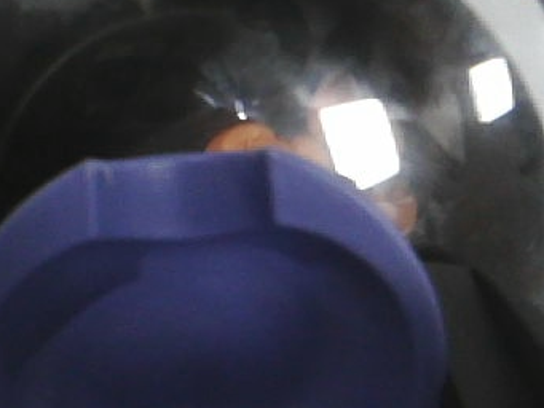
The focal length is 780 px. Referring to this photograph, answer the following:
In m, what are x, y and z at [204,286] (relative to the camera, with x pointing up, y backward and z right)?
(-0.009, -0.083, -0.007)

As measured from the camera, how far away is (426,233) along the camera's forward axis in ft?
0.724

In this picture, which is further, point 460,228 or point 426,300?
point 460,228

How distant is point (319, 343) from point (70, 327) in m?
0.027

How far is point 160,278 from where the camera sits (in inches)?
3.21

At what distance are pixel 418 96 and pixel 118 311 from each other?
153 mm

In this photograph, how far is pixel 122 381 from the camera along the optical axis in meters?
0.086

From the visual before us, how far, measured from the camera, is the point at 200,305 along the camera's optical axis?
0.084 meters

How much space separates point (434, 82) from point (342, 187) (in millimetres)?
143

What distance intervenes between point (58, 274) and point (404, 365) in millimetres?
37

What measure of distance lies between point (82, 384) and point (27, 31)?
0.501 feet

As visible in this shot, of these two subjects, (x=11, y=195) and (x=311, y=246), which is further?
(x=11, y=195)

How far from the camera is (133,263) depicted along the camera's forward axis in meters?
0.079

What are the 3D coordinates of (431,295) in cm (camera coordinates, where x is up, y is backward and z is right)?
(-0.9, -8.5, 1.6)

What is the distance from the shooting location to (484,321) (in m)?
0.101

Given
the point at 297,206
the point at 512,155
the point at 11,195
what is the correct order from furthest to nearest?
the point at 11,195 → the point at 512,155 → the point at 297,206

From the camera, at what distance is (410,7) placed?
0.216m

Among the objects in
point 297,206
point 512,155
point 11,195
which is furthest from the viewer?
point 11,195

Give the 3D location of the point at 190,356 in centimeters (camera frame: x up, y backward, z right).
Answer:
(-1.6, -8.6, -0.9)

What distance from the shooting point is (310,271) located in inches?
3.25

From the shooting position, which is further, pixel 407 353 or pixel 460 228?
pixel 460 228

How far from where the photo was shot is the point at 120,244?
7.6cm

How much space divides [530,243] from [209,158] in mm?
139
